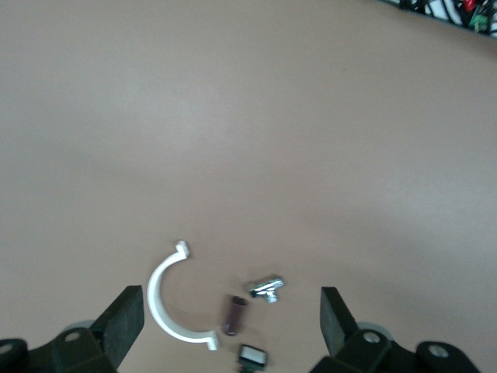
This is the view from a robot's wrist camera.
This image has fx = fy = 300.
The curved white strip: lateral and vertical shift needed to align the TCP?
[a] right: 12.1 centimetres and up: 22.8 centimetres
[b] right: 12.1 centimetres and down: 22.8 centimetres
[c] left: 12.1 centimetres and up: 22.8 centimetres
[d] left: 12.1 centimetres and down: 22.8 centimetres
d
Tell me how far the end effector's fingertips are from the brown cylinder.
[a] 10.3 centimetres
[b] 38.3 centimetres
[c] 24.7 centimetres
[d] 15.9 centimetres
b
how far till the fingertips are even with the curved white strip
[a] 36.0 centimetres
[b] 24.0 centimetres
a
